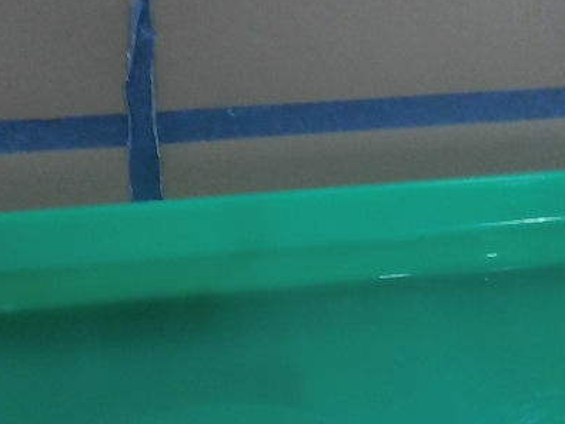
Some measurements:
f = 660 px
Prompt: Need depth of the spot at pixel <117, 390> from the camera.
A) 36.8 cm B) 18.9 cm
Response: B) 18.9 cm

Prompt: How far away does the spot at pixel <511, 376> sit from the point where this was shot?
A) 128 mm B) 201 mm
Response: B) 201 mm

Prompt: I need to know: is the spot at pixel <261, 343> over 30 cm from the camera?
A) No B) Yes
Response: A) No

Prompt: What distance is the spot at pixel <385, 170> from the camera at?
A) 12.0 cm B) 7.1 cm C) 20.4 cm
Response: C) 20.4 cm

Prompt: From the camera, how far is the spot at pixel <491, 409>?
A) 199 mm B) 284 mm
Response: A) 199 mm

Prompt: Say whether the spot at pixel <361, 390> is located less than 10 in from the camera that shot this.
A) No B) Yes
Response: B) Yes

